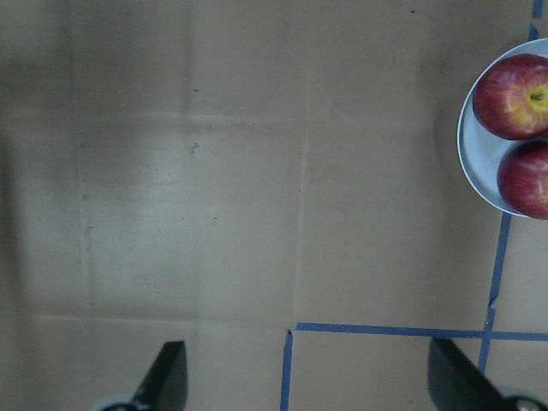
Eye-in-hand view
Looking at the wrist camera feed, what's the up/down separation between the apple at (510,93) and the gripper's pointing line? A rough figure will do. up by 14cm
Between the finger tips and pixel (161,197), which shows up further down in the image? the finger tips
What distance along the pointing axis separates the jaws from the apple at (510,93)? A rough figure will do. ~21cm
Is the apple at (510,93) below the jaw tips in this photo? no
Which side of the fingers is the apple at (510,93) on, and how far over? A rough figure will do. right by 20cm
